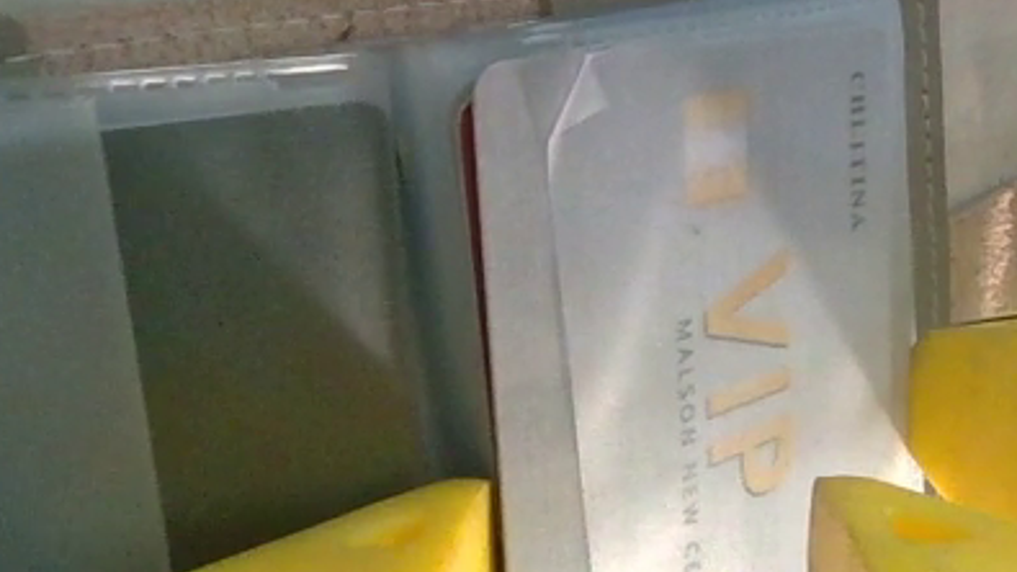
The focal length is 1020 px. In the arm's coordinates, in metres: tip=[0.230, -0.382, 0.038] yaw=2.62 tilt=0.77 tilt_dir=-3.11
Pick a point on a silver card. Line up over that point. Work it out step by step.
Silver card: pixel (701, 305)
Spot straight below the gripper: (611, 509)
Error right in the image ~ 0.011 m
Error up in the image ~ 0.019 m
Image right, in the arm's axes = (cos(yaw), sin(yaw)) = (cos(2.62), sin(2.62)) = (-0.867, 0.498)
Image up, in the arm's axes = (-sin(yaw), cos(yaw)) = (-0.498, -0.867)
Move = error right * image right + error up * image up = 0.011 * (-0.867, 0.498) + 0.019 * (-0.498, -0.867) = (-0.019, -0.011) m
New position = tip + move = (0.230, -0.382) + (-0.019, -0.011) = (0.211, -0.393) m
Length of the move = sqrt((-0.019)**2 + (-0.011)**2) = 0.022 m
Already lined up (within 0.02 m)? 0.022 >= 0.02, so no
